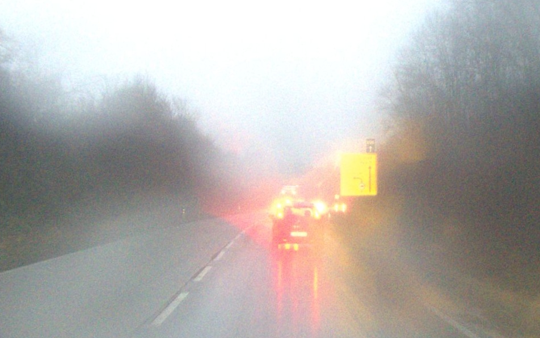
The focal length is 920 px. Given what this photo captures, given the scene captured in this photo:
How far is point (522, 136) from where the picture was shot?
3619 centimetres

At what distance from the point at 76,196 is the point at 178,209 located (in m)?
13.5

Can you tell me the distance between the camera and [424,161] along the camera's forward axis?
5702 cm

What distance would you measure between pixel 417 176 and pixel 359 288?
7.65m

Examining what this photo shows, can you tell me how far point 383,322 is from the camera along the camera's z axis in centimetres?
5686

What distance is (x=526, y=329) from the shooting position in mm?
11513

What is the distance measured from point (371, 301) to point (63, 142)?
73.2 ft

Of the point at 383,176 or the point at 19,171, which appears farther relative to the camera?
the point at 383,176

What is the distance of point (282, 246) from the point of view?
27996 mm

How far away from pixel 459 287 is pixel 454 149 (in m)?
23.5

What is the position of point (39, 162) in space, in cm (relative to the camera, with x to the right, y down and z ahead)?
(-960, -23, 3853)

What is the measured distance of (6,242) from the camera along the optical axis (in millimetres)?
27654

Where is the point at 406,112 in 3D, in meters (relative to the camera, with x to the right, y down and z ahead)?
(8.57, -3.39, 57.24)

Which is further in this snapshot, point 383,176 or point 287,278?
point 383,176

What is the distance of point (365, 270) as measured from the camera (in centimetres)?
5732

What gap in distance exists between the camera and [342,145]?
189ft

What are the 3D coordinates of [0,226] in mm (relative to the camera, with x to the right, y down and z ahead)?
(-9004, 1850, 30863)

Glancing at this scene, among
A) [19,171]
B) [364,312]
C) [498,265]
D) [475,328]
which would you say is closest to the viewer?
[475,328]

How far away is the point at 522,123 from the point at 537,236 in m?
8.53

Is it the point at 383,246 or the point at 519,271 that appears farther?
the point at 383,246

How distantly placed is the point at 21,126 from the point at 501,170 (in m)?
19.4

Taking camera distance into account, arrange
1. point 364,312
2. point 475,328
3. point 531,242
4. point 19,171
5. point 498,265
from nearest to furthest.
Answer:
point 475,328 → point 531,242 → point 498,265 → point 19,171 → point 364,312

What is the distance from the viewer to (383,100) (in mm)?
57341
